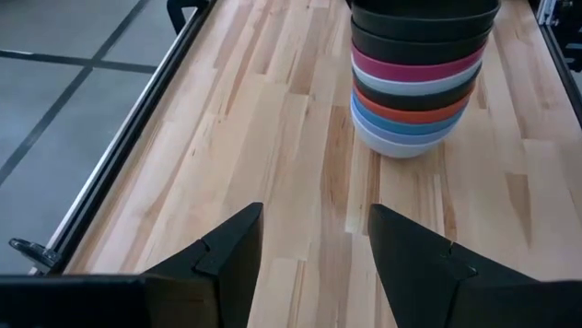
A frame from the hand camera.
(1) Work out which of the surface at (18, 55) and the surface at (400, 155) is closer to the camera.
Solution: surface at (400, 155)
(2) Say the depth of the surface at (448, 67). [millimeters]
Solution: 296
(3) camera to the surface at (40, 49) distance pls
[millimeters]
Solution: 2174
